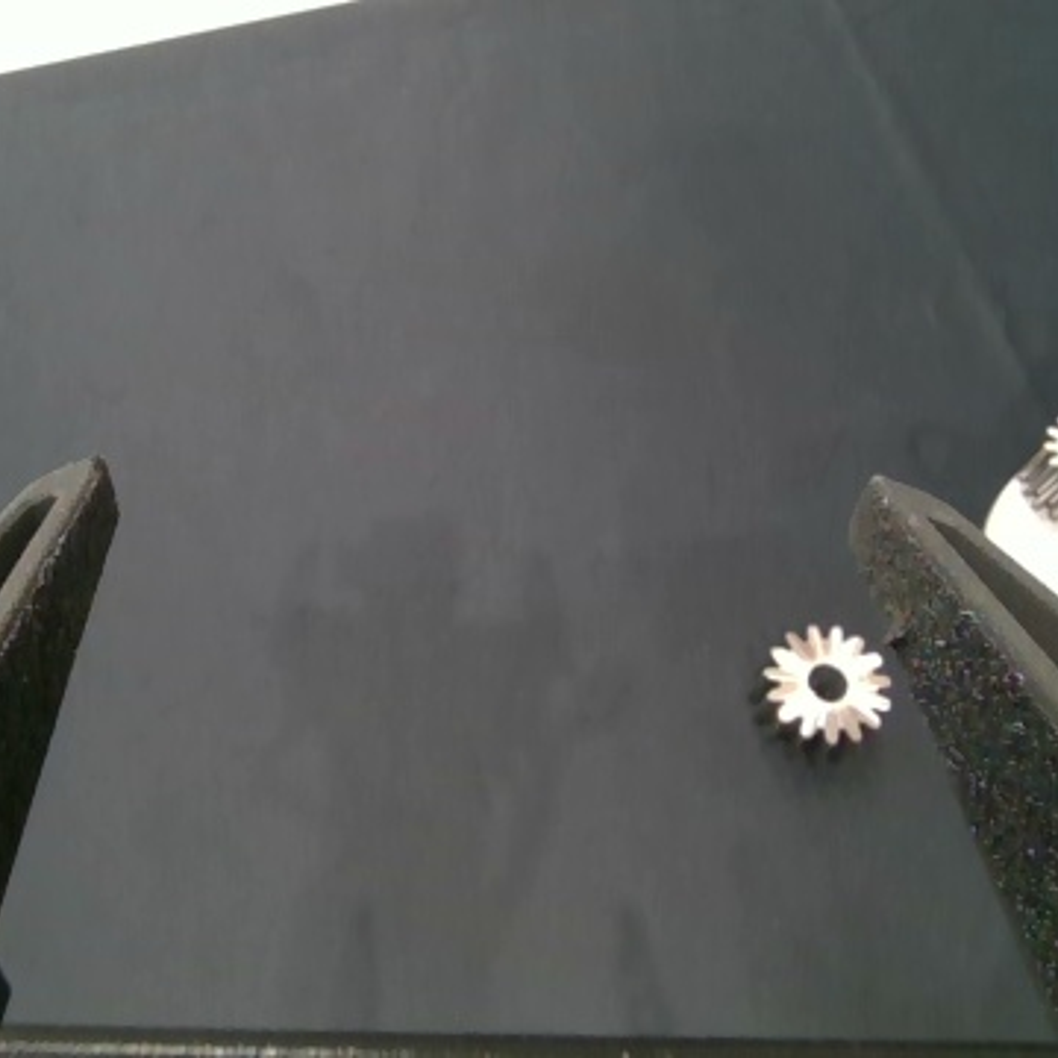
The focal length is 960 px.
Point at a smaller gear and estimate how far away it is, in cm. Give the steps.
Pixel: (827, 677)
Edges: (774, 686), (889, 686)
Size in the image = 889 - 774 = 115 px
Real size ≈ 4.7 cm
Depth = focal length * real size / size in the image = 960 * 4.7 / 115 = 39.2 cm
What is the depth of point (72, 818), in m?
0.425
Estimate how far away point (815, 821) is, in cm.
39.8
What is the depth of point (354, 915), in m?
0.398
